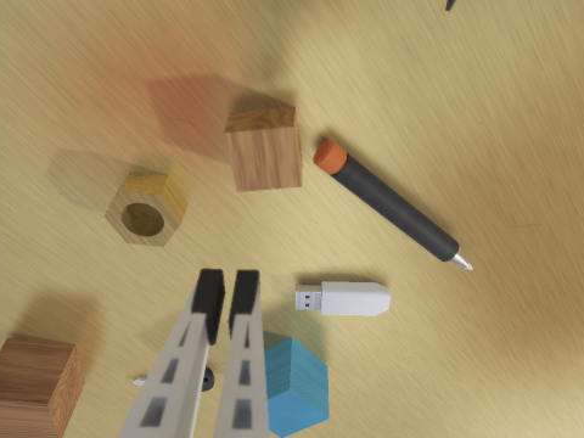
What's the spatial distance between the cube @ (295,388) and the nut @ (144,223)? Answer in a sentence.

The distance from the cube @ (295,388) to the nut @ (144,223) is 103 mm.

farther from camera: the cube @ (295,388) or the block @ (264,149)? Answer in a sentence.

In this photo, of the cube @ (295,388) and the block @ (264,149), the more distant one is the cube.

From the camera's point of view, is the plug @ (343,298) or the pen @ (388,203) farther away? Answer in a sentence.

Of the pen @ (388,203) and the plug @ (343,298), the more distant from the viewpoint is the plug.

what is distance of the nut @ (144,223) to the camera
Answer in a sentence.

The nut @ (144,223) has a depth from the camera of 206 mm.

